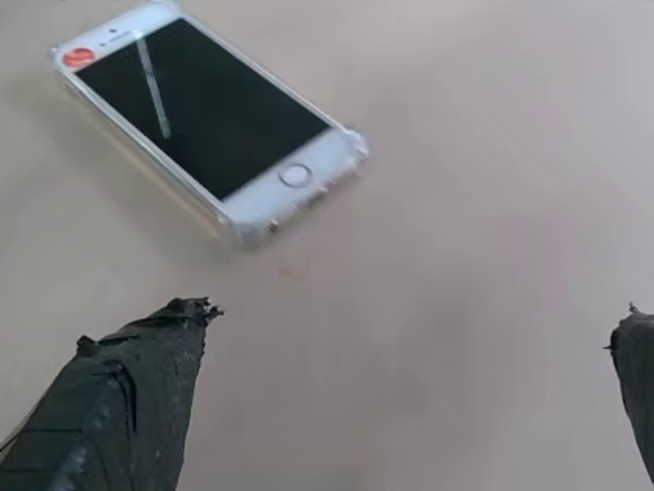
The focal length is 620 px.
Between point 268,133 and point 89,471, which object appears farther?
point 268,133

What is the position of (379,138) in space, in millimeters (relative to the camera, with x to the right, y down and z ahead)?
(18, -36, 213)

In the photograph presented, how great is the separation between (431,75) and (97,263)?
132 millimetres

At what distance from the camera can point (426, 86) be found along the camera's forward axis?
22.4 centimetres

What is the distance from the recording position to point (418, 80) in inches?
8.89

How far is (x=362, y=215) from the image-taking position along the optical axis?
19.8 cm

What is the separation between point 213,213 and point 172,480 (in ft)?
0.40

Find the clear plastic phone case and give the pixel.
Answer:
(244, 219)

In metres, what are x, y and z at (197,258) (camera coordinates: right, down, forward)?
(-0.039, 0.004, 0.191)

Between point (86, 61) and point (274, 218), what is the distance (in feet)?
0.33

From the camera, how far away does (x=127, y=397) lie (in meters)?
0.07

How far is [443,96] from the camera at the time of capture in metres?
0.22

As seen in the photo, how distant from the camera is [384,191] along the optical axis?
0.661ft

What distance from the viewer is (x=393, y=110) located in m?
0.22

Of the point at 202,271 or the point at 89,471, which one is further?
the point at 202,271

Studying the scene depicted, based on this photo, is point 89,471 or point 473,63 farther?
point 473,63

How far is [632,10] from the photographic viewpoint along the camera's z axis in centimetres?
25.2
